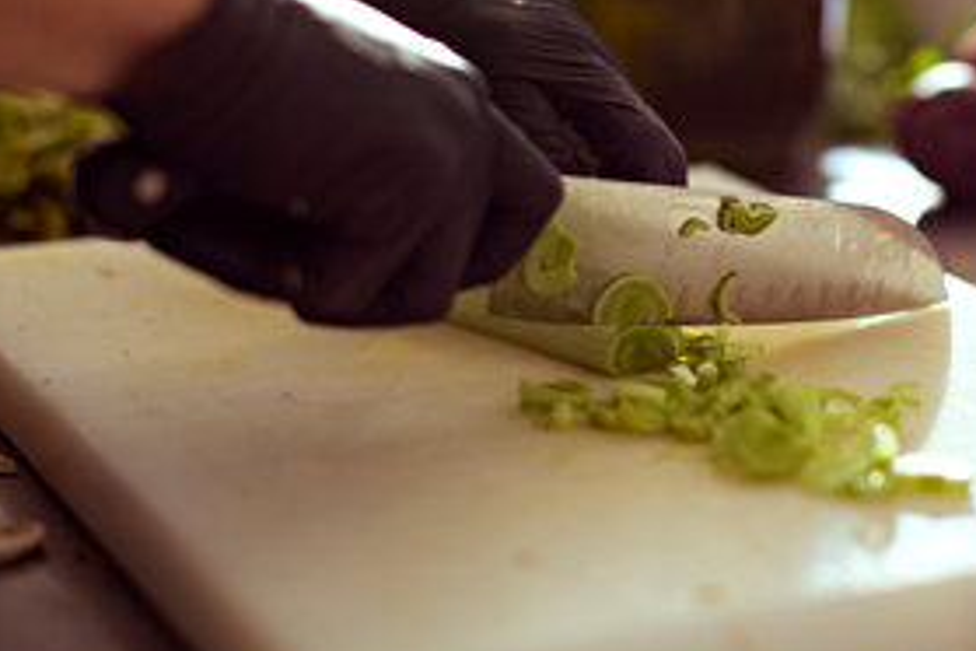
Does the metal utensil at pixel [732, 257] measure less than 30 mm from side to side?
no
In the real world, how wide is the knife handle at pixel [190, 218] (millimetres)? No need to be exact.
About 25 mm across.
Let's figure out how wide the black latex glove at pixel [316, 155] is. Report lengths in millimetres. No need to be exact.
I'd put it at 97 mm.
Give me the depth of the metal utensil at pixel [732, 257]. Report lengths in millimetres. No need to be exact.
1226 mm, roughly.
